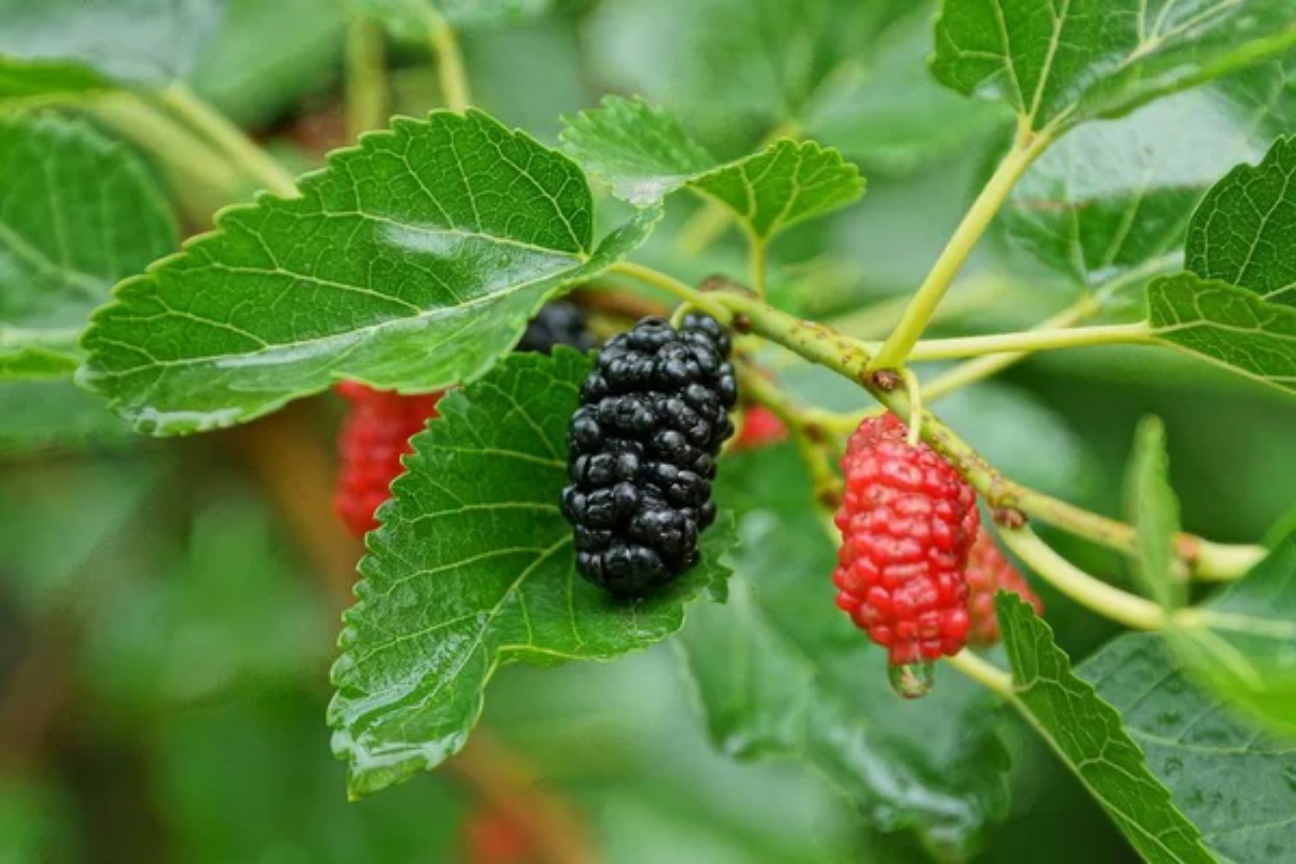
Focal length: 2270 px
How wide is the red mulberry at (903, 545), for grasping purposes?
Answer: 11 mm.
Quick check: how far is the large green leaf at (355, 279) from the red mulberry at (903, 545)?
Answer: 51 mm.
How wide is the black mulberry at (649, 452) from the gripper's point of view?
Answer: 13 mm.
